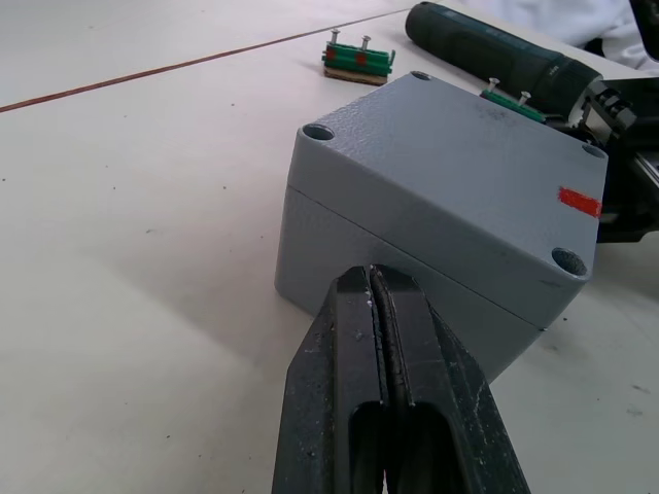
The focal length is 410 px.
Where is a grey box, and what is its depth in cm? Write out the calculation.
Pixel: (426, 180)
Edge pixels: (292, 165), (589, 276)
Apparent size = sqrt((589 - 292)^2 + (276 - 165)^2) = 317 px
Actual size ≈ 7.0 cm
Distance from the camera = focal length * actual size / apparent size = 410 * 7.0 / 317 = 9.1 cm
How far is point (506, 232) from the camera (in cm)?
8.6
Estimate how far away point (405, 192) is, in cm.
9.0
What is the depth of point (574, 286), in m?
0.081
